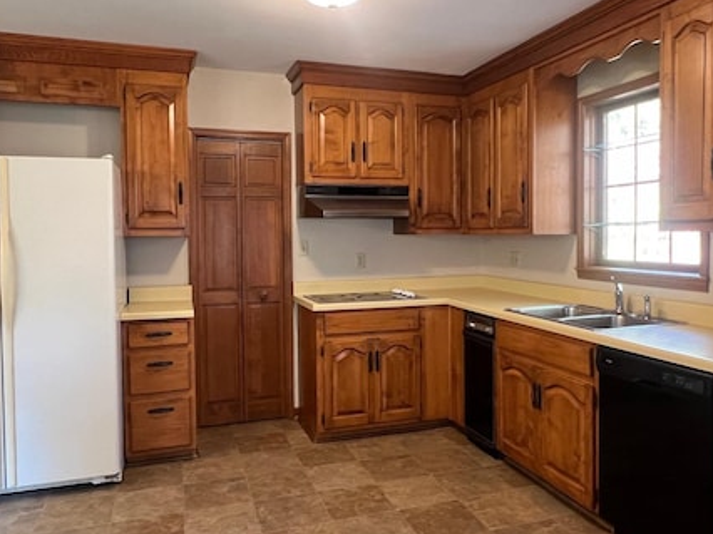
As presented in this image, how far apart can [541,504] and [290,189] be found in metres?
2.56

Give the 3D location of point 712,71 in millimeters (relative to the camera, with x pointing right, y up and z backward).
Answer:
(1387, 764, -2235)

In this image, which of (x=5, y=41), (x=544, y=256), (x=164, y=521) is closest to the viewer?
(x=164, y=521)

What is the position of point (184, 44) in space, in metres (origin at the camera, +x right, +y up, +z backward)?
(-1.00, 1.30, -3.47)

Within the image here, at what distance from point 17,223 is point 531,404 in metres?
2.73

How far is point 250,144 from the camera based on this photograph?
4.14m

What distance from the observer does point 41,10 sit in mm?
2949

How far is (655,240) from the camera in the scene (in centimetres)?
311

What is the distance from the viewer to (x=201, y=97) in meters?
4.01

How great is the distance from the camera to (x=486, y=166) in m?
3.94

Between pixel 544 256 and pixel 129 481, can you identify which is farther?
pixel 544 256

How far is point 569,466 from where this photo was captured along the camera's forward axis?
2758mm

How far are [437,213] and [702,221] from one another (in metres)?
2.05

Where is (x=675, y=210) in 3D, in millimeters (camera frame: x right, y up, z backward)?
(1325, 237, -2399)

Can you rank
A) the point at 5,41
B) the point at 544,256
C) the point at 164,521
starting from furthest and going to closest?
the point at 544,256 → the point at 5,41 → the point at 164,521

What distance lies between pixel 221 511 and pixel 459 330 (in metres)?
1.78

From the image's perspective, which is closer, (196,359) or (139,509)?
(139,509)

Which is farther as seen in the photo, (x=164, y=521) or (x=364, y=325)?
(x=364, y=325)

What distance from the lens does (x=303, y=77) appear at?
3834 mm

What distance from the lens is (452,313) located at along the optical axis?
3.88m

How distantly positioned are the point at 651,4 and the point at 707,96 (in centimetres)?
57

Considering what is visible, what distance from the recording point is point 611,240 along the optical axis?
3437 mm

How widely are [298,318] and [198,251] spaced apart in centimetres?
83
